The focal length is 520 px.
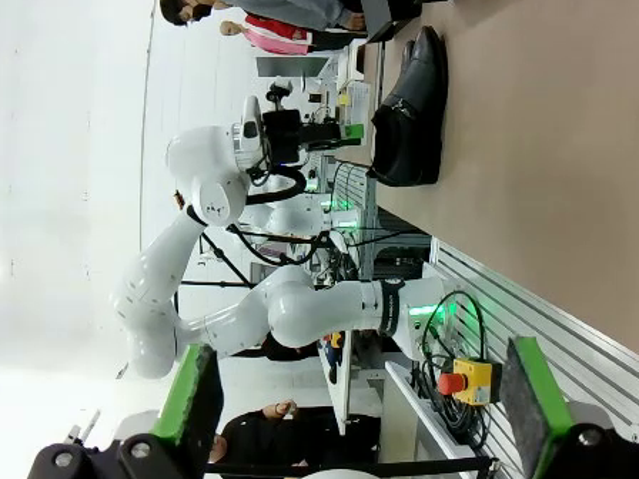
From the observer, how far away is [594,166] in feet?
1.327

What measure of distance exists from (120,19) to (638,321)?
567.1 centimetres

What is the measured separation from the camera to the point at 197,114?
516.8cm

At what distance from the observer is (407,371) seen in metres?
1.304

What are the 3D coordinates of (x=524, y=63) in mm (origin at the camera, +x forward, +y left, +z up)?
(530, -232, 199)

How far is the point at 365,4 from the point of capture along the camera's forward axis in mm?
1064

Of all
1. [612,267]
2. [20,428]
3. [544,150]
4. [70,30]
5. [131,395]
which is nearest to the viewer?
[612,267]

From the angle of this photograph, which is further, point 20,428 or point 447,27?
point 20,428

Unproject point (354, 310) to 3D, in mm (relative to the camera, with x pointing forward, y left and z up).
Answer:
(1097, -74, -152)

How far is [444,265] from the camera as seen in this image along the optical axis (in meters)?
1.140

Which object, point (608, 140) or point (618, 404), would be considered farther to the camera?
point (618, 404)

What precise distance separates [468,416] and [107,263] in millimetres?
4787

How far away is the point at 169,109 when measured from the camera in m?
5.082

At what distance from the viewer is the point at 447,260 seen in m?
1.126

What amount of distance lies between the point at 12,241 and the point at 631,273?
5.582 metres

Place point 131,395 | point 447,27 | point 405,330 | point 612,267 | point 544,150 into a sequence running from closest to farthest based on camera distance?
point 612,267 < point 544,150 < point 447,27 < point 405,330 < point 131,395

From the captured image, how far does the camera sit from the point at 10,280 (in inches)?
187.04

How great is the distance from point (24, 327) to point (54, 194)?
1442mm

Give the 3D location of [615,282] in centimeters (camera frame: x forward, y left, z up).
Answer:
(37.1, -24.0, -3.8)

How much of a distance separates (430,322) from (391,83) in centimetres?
55.6

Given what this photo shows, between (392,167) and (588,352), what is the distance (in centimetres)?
42.0

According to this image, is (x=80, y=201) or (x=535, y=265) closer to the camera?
(x=535, y=265)

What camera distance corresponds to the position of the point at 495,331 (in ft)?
2.881
